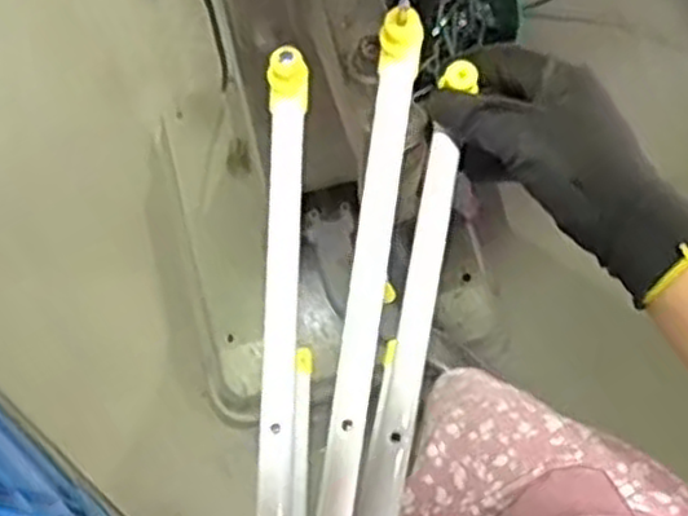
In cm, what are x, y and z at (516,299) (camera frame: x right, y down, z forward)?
(28.0, 7.1, 145.5)

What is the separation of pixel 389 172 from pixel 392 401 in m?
0.113

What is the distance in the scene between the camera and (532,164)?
451 millimetres

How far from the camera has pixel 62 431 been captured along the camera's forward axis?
142.6 cm

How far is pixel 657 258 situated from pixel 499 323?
41.12 inches

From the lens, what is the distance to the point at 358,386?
1.368ft

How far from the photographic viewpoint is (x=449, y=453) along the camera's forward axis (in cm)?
75.8

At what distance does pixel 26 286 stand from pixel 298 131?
1.153 m

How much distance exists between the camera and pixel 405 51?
1.499ft

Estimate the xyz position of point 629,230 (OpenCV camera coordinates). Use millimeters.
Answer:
(136, -12, 433)

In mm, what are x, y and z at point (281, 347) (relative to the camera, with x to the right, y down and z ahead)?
(-31, 45, 437)

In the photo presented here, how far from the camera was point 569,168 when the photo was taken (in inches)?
17.37

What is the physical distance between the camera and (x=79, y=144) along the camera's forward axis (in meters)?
1.622

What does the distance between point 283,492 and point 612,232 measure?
0.201m

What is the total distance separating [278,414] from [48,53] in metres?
1.406

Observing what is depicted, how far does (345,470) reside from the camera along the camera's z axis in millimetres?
409

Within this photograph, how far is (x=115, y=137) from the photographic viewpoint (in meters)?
1.627
